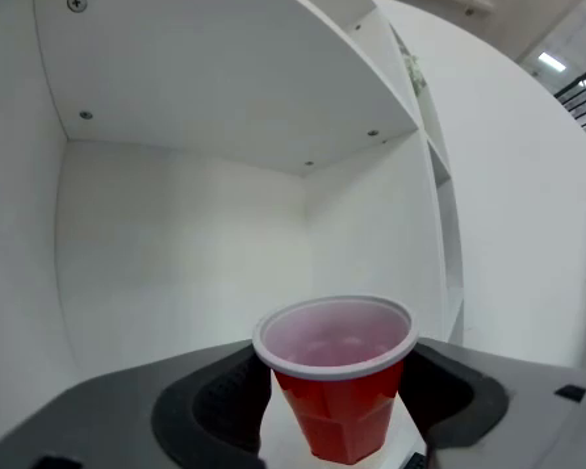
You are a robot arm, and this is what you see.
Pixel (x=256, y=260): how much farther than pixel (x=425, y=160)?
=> 10.2 cm
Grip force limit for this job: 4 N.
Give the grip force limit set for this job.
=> 4 N
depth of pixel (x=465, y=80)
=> 55.7 cm
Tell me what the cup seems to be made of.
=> Plastic
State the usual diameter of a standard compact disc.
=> A standard compact disc is 12 centimetres across.
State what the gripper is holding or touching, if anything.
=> The gripper is holding a red cup with a white rim.
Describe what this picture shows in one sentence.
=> A gripper with dark fingers holds a red plastic cup with a white rim in front of an empty white shelf compartment.
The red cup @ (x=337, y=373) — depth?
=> 5.0 cm
